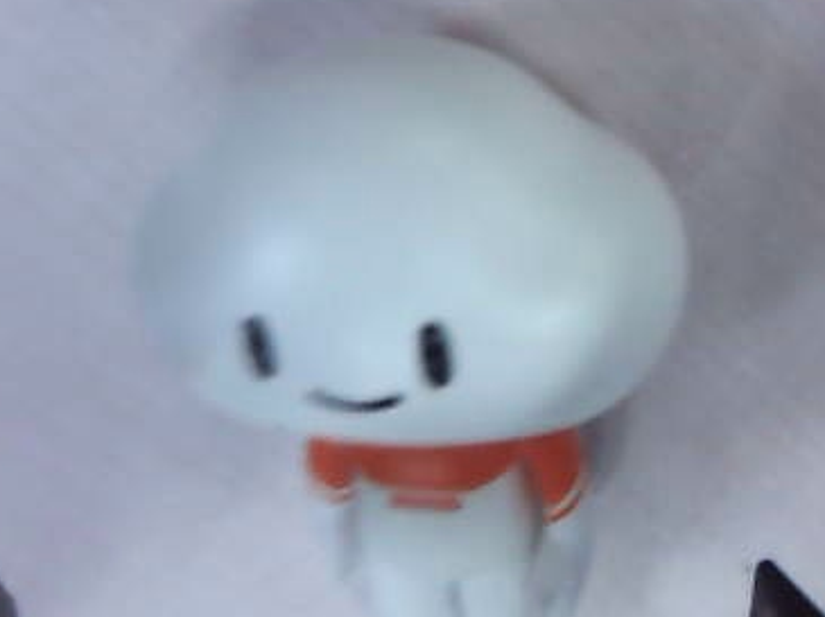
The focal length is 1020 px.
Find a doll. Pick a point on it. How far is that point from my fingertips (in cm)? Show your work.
Where the fingertips would meet: pixel (387, 580), depth ≈ 9.6 cm
Doll: pixel (412, 251), depth ≈ 9.3 cm
Forward = object depth - fingertip depth = 9.3 - 9.6 = -0.3 cm
Right of the fingertips ≈ 0.3 cm
Down from the fingertips ≈ -3.1 cm
Distance = sqrt(forward^2 + right^2 + down^2) = sqrt((-0.3)^2 + 0.3^2 + (-3.1)^2) = 3.1 cm
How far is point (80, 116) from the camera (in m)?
0.14
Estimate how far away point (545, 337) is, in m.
0.10
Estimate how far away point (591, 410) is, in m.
0.11
